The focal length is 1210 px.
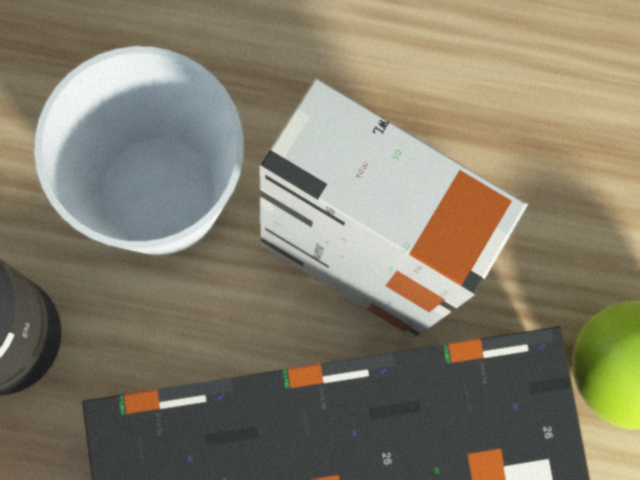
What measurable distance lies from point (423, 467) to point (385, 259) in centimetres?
11.6

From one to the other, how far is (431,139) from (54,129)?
19.8 cm

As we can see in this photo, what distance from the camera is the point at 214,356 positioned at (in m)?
0.597

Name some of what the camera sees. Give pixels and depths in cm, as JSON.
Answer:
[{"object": "box", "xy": [379, 212], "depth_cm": 43.3}]

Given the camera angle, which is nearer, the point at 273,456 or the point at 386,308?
the point at 273,456

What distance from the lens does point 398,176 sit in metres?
0.435

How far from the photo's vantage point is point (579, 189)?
62.0 cm

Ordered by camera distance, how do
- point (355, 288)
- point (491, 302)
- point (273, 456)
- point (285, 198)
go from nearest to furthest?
point (285, 198) → point (273, 456) → point (355, 288) → point (491, 302)

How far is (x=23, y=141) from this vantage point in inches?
24.05

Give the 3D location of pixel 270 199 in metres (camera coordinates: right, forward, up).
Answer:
(-0.020, 0.482, 0.016)

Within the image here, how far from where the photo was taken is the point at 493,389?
53.7 centimetres

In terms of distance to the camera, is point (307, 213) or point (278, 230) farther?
point (278, 230)

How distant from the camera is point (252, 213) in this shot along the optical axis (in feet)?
2.002

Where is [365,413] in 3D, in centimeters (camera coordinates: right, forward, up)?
(2.0, 53.2, -7.6)

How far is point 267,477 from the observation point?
526 millimetres

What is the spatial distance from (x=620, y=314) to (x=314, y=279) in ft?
0.492

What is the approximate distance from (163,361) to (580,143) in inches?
9.46

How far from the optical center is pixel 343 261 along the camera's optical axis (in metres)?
0.517
